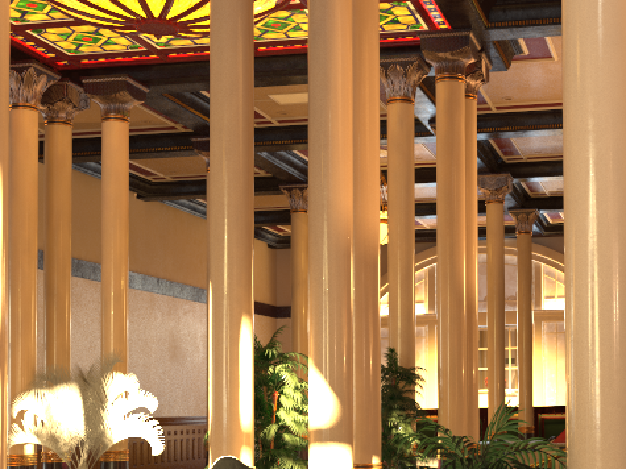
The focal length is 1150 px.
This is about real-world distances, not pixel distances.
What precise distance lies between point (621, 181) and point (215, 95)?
5.06 meters

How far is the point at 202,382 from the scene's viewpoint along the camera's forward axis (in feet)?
90.7

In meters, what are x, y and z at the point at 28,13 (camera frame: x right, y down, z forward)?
(-3.32, -2.56, 14.82)

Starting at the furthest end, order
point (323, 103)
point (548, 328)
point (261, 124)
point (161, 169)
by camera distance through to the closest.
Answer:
point (548, 328)
point (161, 169)
point (261, 124)
point (323, 103)

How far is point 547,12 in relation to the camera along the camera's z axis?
13.7 m

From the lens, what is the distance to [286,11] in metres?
14.4

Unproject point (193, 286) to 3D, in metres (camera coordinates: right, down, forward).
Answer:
(-2.68, 1.24, 27.40)

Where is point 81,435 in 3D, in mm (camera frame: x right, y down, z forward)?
(-2930, 2633, 15435)

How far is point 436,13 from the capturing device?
1430 centimetres

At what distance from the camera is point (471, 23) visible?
1372cm

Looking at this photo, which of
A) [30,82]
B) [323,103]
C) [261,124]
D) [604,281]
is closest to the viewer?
[604,281]

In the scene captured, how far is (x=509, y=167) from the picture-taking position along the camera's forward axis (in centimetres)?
2259

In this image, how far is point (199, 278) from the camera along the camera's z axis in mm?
27877

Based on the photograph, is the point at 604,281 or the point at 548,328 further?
the point at 548,328

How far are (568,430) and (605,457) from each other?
236 mm

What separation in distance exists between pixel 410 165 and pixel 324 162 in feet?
19.2

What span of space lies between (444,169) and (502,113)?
5.25 metres

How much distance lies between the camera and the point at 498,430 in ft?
17.7

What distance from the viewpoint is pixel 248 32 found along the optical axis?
974 centimetres

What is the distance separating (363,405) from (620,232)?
194 inches

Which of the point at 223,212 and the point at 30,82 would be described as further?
the point at 30,82

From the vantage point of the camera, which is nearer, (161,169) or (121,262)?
(121,262)

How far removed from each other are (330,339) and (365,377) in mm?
891
